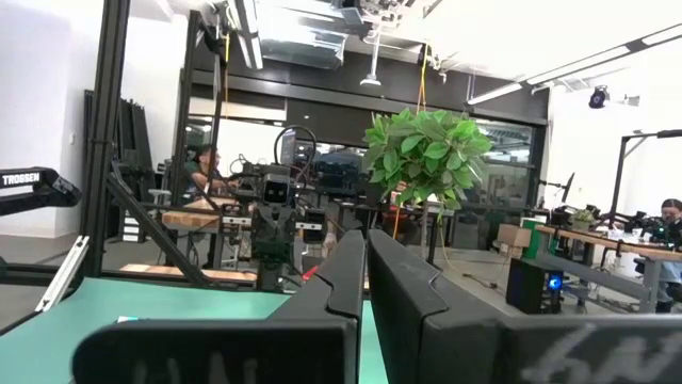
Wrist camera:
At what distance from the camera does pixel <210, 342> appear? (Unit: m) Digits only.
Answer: 0.035
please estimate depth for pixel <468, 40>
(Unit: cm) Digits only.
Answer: 425.5
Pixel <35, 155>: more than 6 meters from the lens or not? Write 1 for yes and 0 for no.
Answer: 0
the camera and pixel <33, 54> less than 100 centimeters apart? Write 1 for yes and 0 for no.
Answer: 0
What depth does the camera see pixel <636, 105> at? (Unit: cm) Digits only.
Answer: 420.8
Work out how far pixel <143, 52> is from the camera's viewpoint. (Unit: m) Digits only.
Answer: 3.616
